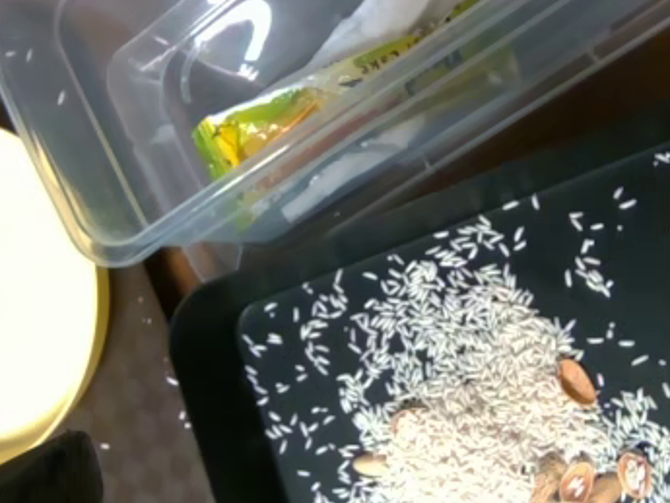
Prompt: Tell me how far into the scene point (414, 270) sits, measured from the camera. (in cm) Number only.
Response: 27.8

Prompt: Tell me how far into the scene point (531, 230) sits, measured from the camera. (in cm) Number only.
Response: 26.0

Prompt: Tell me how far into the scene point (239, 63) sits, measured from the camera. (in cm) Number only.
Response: 31.6

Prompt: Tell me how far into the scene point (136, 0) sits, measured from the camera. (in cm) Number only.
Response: 28.8

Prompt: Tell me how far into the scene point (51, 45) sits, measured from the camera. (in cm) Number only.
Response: 26.0

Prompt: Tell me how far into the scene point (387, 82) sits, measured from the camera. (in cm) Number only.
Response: 18.0

